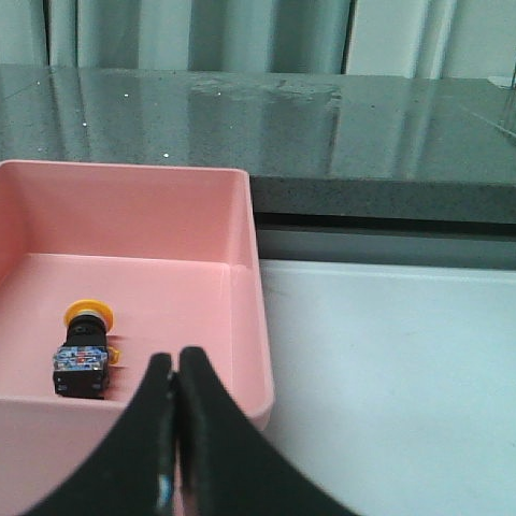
Question: Measured only along the gripper's pointing direction, how far away from the fingertips is the button at (x=84, y=349)? I need it in mm.
Answer: 223

Question: Should the TCP slide left or right to align with the button at (x=84, y=349)?
Answer: left

